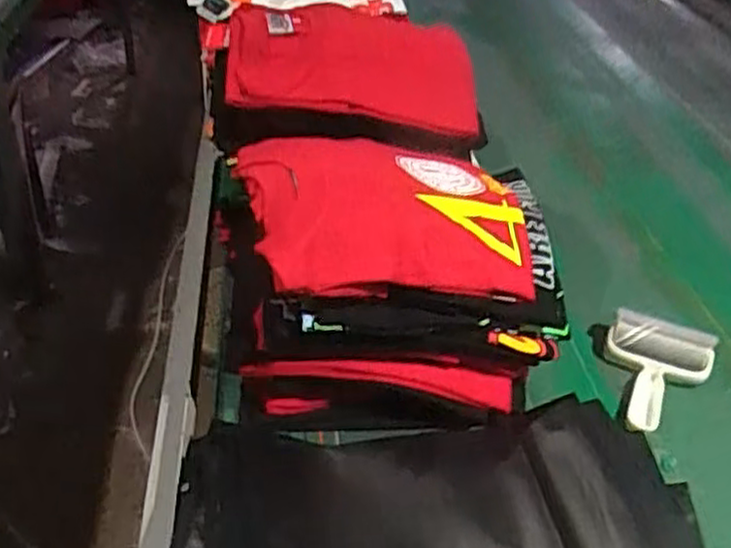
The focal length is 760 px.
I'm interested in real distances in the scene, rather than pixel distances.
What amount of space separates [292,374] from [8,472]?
4.146 ft

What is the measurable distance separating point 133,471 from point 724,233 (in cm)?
136.4

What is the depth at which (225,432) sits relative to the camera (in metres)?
0.71

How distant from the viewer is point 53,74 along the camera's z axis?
263.6cm

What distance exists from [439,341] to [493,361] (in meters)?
0.07

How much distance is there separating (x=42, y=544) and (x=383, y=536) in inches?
47.21

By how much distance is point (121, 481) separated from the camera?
1733mm

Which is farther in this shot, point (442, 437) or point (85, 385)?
point (85, 385)

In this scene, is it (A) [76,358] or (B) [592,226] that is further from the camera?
(A) [76,358]

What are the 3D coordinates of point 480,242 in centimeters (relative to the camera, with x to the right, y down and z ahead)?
(10.9, -3.0, 71.7)

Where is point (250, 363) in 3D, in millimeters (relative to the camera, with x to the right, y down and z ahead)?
(-112, 87, 734)

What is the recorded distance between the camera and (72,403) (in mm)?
1871

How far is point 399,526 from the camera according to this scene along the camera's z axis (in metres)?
0.66

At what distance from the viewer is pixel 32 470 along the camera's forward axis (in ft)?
5.67

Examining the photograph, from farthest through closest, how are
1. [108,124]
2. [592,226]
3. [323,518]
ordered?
[108,124]
[592,226]
[323,518]

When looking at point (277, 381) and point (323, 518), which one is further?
point (277, 381)

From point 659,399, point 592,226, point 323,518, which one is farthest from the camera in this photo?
point 592,226

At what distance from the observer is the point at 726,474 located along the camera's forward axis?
0.75 metres

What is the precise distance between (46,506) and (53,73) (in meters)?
1.61

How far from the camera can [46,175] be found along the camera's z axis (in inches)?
100.15

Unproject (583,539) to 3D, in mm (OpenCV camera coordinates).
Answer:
(183, 224, 635)

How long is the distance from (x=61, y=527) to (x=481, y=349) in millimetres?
1270

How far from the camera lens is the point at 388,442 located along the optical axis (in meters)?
0.73
